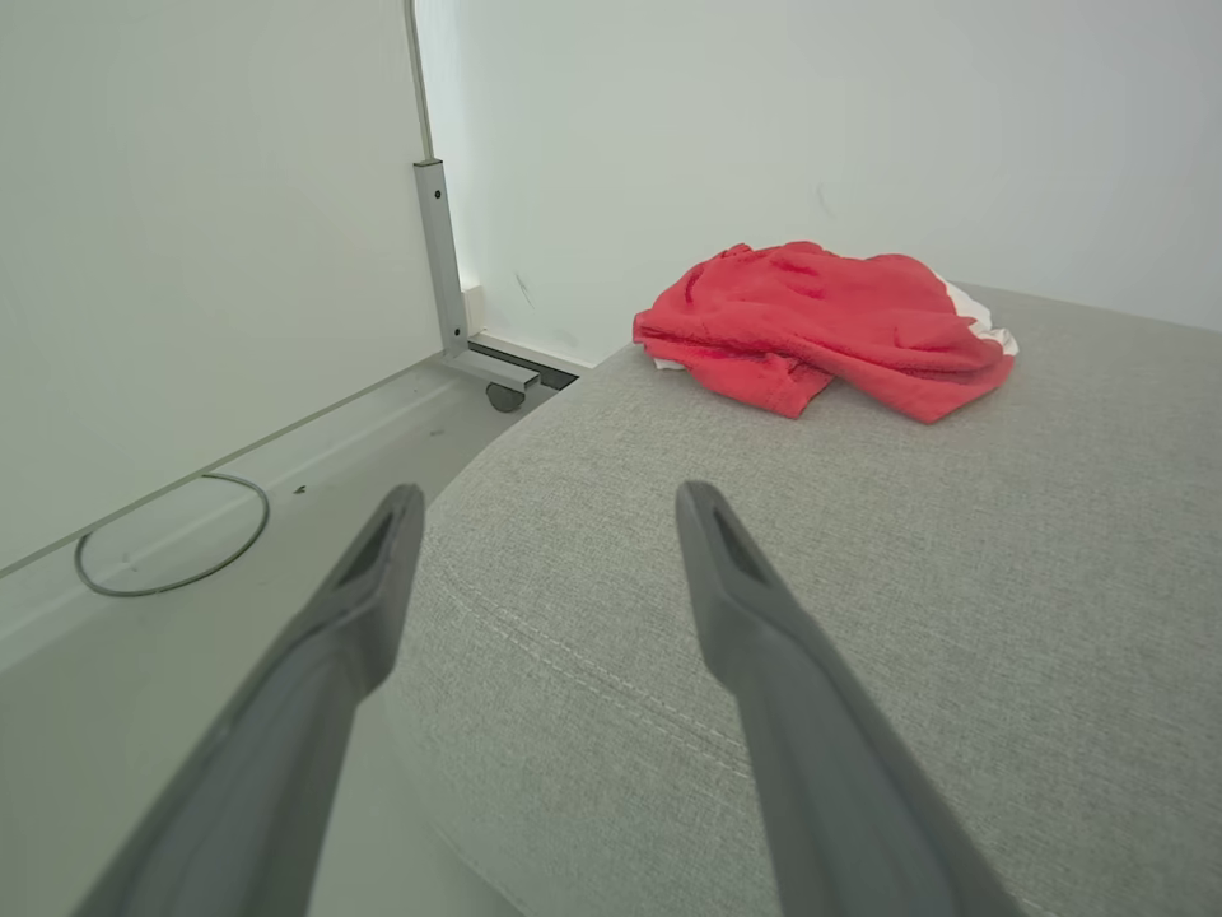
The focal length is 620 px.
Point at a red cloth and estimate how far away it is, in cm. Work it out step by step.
Pixel: (788, 316)
Opposite edges: (634, 323), (979, 336)
Size in pixels = √((979 − 634)² + (336 − 323)²) = 345 px
True size ≈ 19.5 cm
Depth = focal length × true size / size in pixels = 620 × 19.5 / 345 = 35.0 cm
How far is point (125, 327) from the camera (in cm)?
64.5
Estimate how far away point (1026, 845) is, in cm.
18.2
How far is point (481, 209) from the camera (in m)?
0.983
